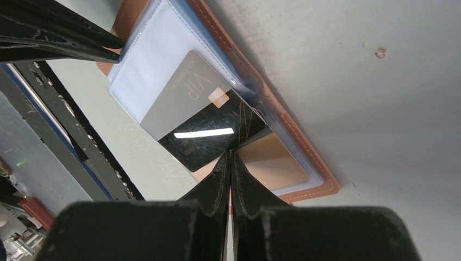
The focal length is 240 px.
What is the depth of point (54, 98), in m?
0.235
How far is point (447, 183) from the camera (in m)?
0.109
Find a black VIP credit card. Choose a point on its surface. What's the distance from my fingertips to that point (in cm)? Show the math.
Where the fingertips would meet: pixel (230, 157), depth ≈ 14.9 cm
Black VIP credit card: pixel (200, 120), depth ≈ 14.2 cm
Ahead = object depth − fingertip depth = 14.2 − 14.9 = -0.7 cm
Right of the fingertips ≈ -1.8 cm
Down from the fingertips ≈ -2.3 cm
Straight-line distance = √(ahead² + right² + down²) = √((-0.7)² + (-1.8)² + (-2.3)²) = 3.0 cm
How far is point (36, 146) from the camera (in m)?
0.335
